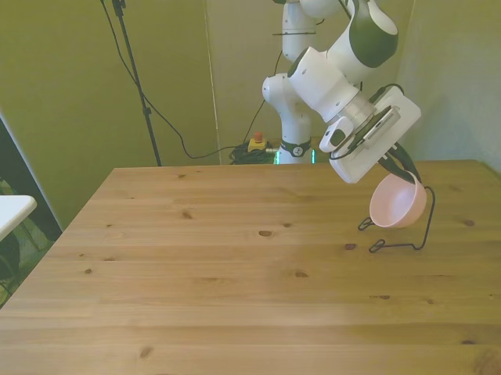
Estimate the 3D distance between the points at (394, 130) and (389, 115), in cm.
3.1
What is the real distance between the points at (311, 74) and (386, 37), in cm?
14.1
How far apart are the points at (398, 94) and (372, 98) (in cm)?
4.8
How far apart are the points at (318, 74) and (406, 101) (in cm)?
18.4
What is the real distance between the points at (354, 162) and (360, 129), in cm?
6.5
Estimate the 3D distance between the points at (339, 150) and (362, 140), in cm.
5.4
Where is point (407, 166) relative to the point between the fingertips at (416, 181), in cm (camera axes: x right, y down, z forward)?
-2.6, -2.9, -1.4
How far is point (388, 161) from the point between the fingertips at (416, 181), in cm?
7.7
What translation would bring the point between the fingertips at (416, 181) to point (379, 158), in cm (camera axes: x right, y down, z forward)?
-8.2, -4.6, -1.5
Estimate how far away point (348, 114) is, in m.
0.58
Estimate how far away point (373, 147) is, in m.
0.61
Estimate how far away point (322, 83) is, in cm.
57.1
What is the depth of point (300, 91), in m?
0.60
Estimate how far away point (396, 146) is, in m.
0.61
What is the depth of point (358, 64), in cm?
58.6
